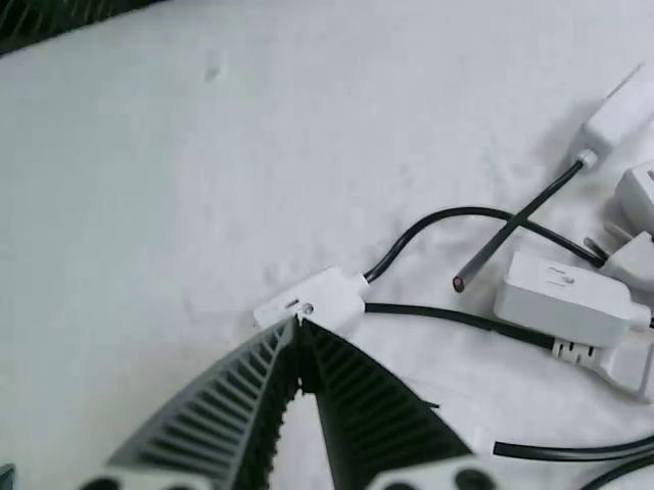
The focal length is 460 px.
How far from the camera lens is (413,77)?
0.835ft

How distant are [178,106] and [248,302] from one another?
0.141 meters

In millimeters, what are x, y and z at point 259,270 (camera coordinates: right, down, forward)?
(-29, 15, 233)

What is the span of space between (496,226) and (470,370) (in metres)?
0.066

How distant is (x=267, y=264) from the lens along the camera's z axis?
23.3 cm

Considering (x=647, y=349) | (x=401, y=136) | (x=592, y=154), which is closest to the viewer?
(x=647, y=349)

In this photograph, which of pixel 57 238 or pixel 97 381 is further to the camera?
pixel 57 238

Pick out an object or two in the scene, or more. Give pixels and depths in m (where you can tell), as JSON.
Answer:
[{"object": "white plug", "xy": [320, 297], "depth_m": 0.197}, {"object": "stiff cord", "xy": [429, 217]}]

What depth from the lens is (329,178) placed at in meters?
0.244

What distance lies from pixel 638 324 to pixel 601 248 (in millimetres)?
34

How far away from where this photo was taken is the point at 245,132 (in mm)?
270

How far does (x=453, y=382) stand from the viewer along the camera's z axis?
19.2 centimetres

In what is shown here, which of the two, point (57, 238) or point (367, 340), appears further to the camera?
point (57, 238)

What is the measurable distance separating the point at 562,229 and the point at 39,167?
30.6 centimetres

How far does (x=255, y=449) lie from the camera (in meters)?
0.087

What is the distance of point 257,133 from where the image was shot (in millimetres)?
267

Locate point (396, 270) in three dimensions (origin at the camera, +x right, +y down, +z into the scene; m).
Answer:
(0.037, 0.014, 0.215)

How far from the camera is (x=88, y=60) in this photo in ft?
1.088
